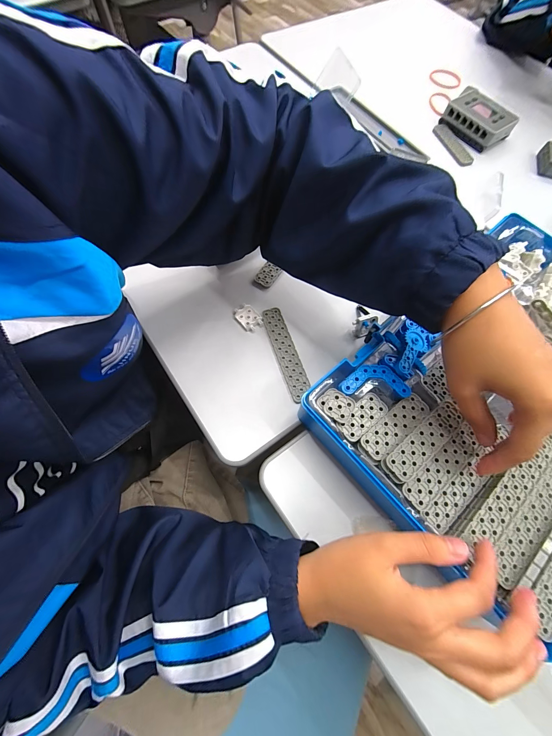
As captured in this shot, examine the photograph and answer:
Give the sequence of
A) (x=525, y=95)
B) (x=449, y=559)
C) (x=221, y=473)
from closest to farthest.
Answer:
(x=449, y=559) → (x=221, y=473) → (x=525, y=95)

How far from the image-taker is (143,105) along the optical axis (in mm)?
172

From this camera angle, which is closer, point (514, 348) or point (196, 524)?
point (514, 348)

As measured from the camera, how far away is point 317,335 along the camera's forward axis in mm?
365

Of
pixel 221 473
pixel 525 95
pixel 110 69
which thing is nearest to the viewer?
pixel 110 69

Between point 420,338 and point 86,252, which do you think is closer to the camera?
point 86,252

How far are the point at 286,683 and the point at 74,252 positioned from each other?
67.1 centimetres

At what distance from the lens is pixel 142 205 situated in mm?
203

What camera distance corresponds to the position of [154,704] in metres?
0.272

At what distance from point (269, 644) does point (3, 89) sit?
13.60 inches

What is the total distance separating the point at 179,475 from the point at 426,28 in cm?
107.8

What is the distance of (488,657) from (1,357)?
32.7 centimetres

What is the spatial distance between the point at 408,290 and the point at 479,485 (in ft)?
0.629

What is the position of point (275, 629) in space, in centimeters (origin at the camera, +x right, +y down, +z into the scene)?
(0.0, 19.0, 20.9)

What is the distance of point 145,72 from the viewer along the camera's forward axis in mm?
172

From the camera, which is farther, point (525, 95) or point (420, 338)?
point (525, 95)

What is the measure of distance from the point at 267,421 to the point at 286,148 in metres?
0.254

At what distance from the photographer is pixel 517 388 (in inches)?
7.35

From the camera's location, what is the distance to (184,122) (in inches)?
7.41

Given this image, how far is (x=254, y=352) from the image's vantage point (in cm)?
35.4

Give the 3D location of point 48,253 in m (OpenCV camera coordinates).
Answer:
(-0.120, -0.060, 0.151)

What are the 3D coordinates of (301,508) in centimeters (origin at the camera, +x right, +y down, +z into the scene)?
(2.6, 14.5, 29.7)

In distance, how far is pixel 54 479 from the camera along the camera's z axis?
9.23 inches
